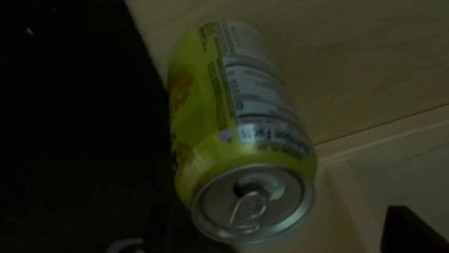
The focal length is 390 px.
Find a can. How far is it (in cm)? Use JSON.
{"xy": [245, 161], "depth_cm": 15.3}
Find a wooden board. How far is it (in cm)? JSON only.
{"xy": [389, 47], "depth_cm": 25.6}
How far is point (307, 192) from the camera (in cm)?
16.8
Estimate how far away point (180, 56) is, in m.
0.212
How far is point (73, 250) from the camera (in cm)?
36.9
